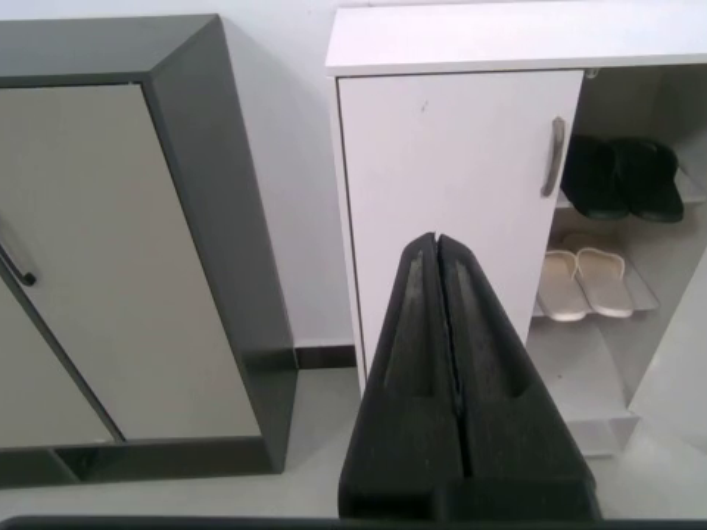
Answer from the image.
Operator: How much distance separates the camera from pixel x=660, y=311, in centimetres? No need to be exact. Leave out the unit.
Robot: 79
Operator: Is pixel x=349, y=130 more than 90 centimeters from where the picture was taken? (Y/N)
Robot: N.
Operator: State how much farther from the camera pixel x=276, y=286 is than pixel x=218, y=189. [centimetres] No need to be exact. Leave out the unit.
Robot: 33
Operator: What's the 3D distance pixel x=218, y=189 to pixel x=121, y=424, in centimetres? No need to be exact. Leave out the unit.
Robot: 50
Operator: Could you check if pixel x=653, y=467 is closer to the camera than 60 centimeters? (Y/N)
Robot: N.
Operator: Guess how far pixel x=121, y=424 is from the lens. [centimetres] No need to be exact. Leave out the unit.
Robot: 91
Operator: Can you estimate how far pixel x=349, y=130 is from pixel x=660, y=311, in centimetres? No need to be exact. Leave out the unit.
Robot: 64
